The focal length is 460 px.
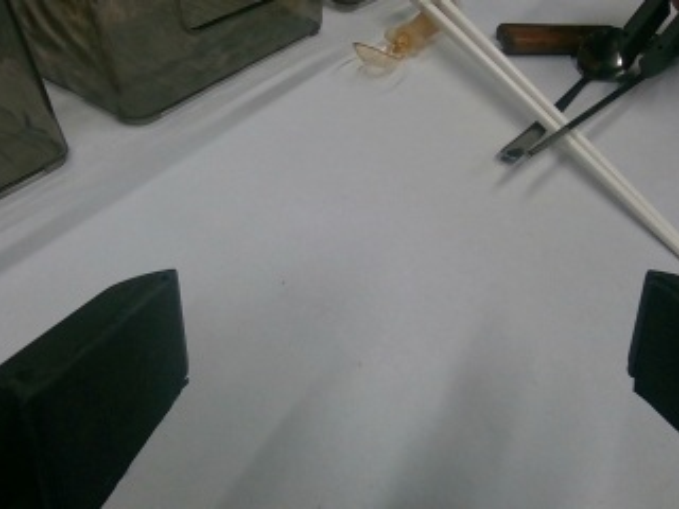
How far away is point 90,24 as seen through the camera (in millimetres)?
179

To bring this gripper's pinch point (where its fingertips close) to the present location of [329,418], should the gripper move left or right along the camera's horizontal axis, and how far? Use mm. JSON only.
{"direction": "left", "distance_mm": 19}

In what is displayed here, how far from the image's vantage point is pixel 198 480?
4.60 inches

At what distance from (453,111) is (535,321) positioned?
0.133 m

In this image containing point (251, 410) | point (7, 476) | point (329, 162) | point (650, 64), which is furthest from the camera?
point (650, 64)

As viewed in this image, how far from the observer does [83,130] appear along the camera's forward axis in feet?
0.669

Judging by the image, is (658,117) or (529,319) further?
(658,117)

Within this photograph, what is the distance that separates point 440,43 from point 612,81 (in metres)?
0.116

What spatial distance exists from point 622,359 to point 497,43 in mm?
242

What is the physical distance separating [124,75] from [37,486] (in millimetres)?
179

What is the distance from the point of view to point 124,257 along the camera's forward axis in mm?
161

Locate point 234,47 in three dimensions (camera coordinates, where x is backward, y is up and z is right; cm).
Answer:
(-23.3, 10.4, -5.2)

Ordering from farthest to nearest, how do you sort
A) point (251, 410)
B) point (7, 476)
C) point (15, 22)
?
point (15, 22) > point (251, 410) > point (7, 476)

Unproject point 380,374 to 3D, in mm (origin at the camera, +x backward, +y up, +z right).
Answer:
(-140, -37, 13)

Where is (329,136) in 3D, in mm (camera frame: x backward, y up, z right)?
(-218, 56, -4)

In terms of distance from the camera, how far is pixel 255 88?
240mm

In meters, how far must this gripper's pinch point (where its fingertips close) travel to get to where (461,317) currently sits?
0.054

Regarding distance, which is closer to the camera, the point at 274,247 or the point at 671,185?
the point at 274,247

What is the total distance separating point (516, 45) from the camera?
292 millimetres

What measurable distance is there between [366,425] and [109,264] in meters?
0.101

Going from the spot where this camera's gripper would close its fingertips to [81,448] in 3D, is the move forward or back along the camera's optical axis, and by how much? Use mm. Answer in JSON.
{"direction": "back", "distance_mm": 50}

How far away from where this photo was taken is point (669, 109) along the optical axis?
275 mm

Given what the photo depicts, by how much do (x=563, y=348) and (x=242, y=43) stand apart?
0.675 ft

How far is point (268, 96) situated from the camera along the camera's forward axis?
0.776ft

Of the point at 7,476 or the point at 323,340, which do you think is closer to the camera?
the point at 7,476

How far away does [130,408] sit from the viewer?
0.072 m

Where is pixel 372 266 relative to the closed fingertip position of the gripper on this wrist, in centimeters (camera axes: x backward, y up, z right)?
(-5.7, 0.2, -0.4)
